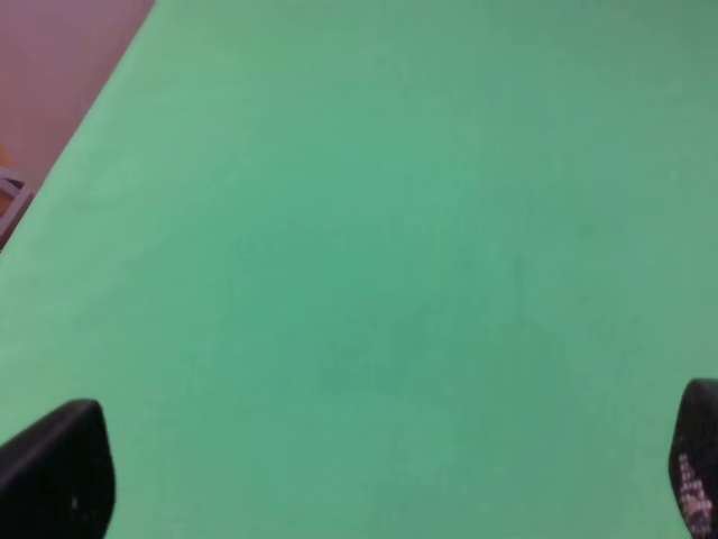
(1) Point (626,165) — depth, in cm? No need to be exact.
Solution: 46 cm.
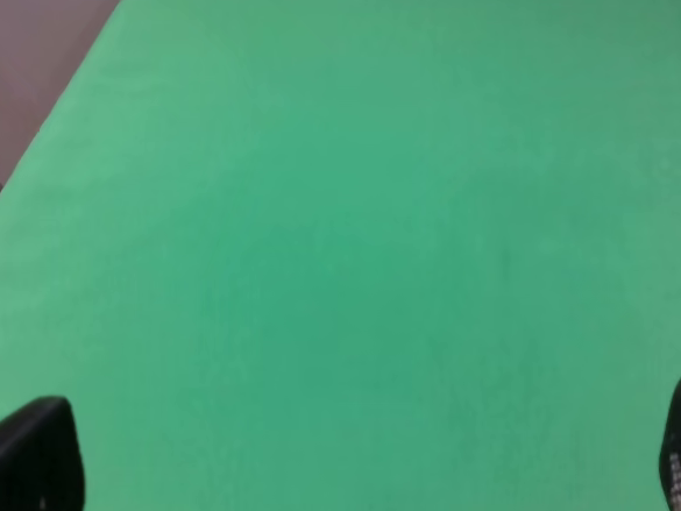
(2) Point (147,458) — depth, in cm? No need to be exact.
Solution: 35 cm.
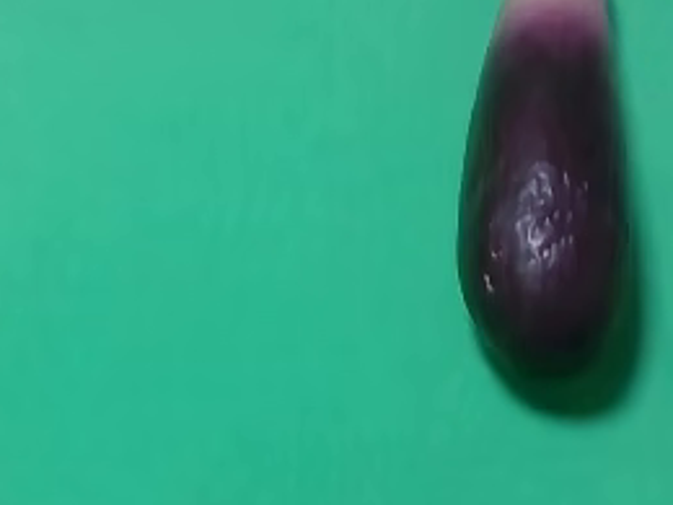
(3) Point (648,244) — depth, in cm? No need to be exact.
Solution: 44 cm.
